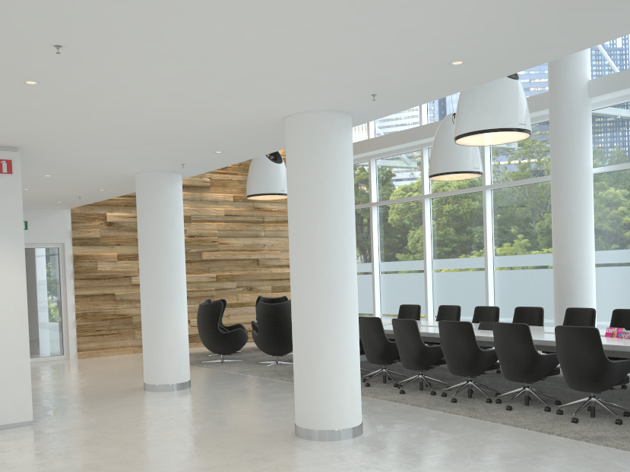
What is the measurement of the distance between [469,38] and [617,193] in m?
8.03

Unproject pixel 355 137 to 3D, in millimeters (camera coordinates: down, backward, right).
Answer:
(-2361, -16602, 969)

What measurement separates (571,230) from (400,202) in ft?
16.0

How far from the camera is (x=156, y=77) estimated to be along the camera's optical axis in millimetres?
5162

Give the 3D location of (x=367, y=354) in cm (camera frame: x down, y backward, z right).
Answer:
(164, -924, 73)

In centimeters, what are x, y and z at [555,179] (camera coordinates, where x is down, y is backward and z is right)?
(-93, -1145, 399)

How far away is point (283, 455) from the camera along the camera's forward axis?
5743 millimetres

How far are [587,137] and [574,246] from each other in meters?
1.78

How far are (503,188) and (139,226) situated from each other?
7.29 meters

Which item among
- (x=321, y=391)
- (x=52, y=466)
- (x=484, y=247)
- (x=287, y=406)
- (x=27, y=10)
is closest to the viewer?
(x=27, y=10)

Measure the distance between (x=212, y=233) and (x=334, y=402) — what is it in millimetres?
9779

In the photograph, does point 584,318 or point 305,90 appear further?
point 584,318

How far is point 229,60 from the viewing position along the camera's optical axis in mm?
4834

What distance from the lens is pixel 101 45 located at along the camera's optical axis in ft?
14.5

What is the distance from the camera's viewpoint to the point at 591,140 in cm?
1139

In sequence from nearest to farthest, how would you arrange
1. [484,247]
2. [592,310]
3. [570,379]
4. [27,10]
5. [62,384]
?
[27,10] < [570,379] < [592,310] < [62,384] < [484,247]

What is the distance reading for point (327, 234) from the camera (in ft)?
20.8

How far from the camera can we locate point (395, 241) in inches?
613

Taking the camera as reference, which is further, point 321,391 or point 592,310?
point 592,310

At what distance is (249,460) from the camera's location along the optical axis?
5.63m

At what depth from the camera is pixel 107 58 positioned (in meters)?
4.68

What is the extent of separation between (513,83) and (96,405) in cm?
634

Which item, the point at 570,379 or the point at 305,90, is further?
the point at 570,379
